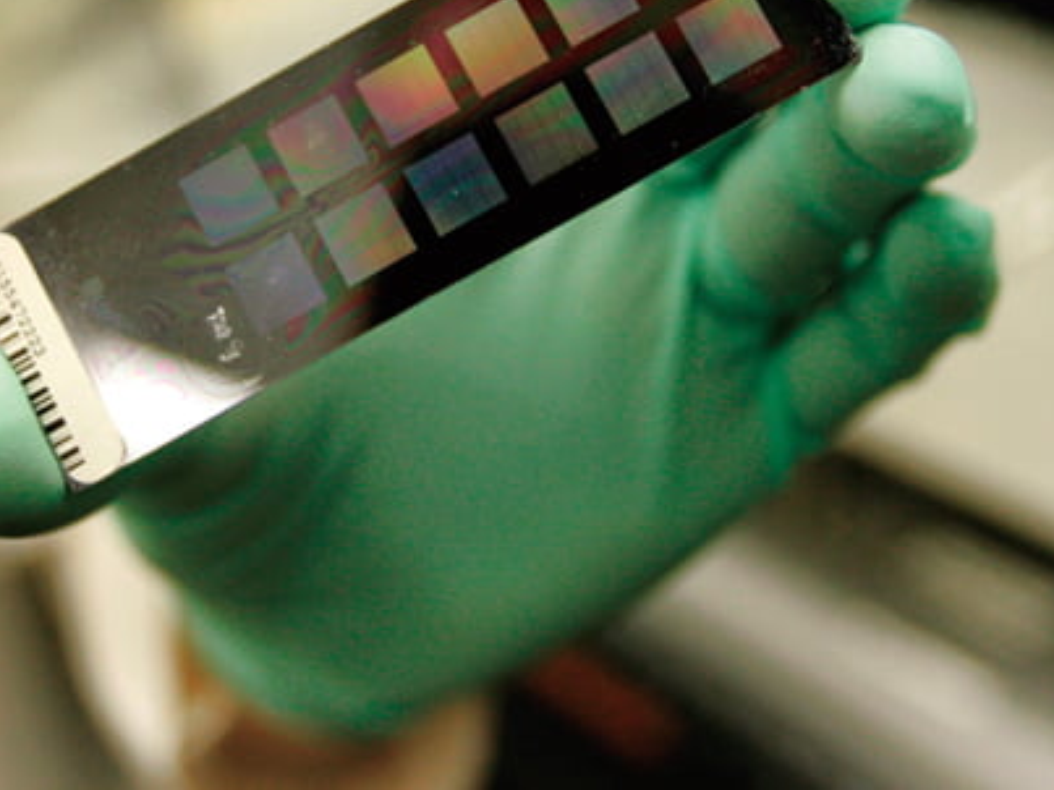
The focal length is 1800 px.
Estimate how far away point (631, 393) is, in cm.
19.8
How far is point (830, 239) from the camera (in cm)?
18.3
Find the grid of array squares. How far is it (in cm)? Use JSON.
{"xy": [464, 158], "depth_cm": 15.3}
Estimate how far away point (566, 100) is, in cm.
15.3
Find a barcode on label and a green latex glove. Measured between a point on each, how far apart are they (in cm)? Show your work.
Barcode on label: at (24, 364), depth ≈ 15.3 cm
Green latex glove: at (558, 359), depth ≈ 19.7 cm
Gap in the image plane ≈ 4.7 cm
Depth gap = 19.7 − 15.3 = 4.4 cm
Total distance = √(gap in the image plane² + depth gap²) = √(4.7² + 4.4²) = 6.4 cm
